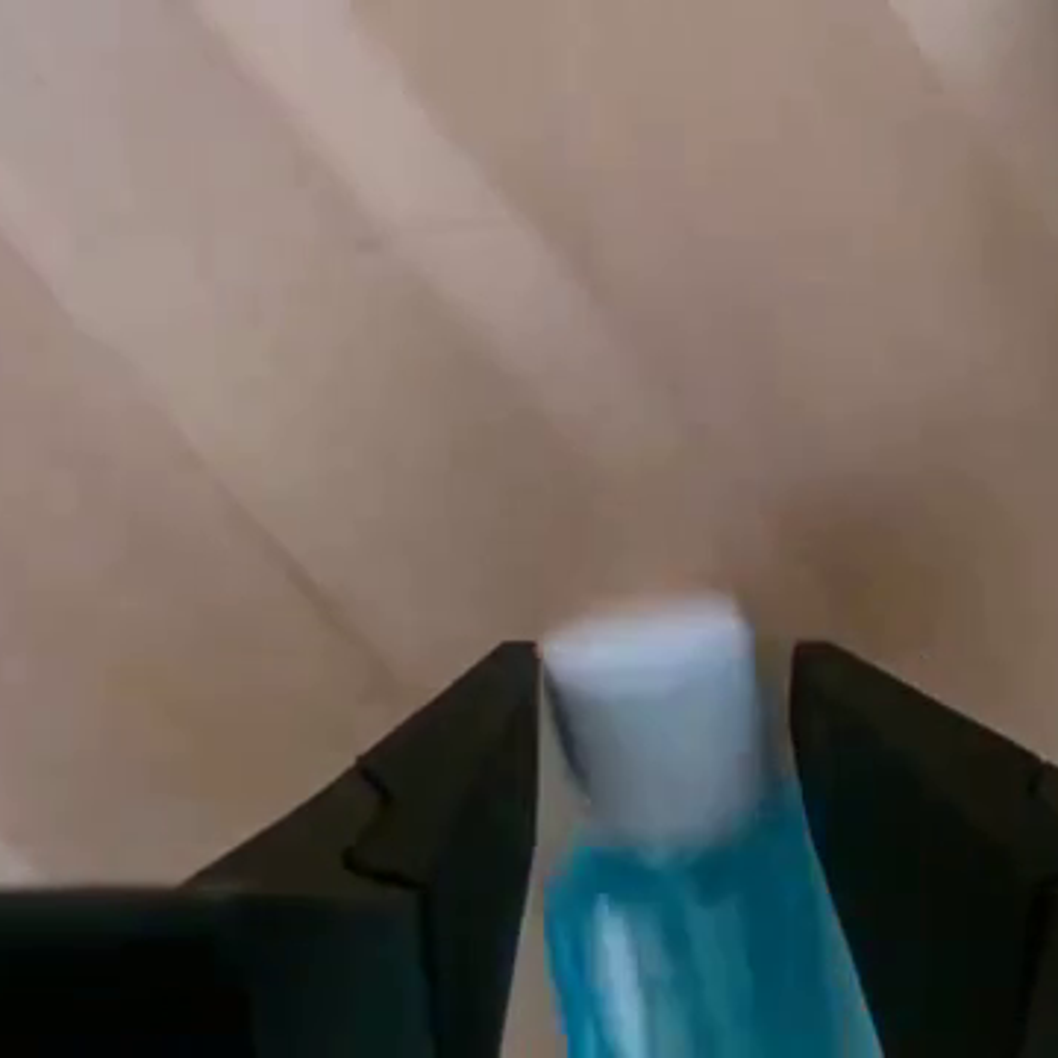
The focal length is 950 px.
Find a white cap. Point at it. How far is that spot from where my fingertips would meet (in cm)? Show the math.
Where the fingertips would meet: pixel (679, 684), depth ≈ 10.9 cm
White cap: pixel (645, 665), depth ≈ 10.5 cm
Forward = object depth − fingertip depth = 10.5 − 10.9 = -0.4 cm
Right of the fingertips ≈ -0.4 cm
Down from the fingertips ≈ -0.3 cm
Distance = √(forward² + right² + down²) = √((-0.4)² + (-0.4)² + (-0.3)²) = 0.6 cm
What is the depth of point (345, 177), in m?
0.11
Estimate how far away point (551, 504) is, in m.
0.12
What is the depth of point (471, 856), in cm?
6.6
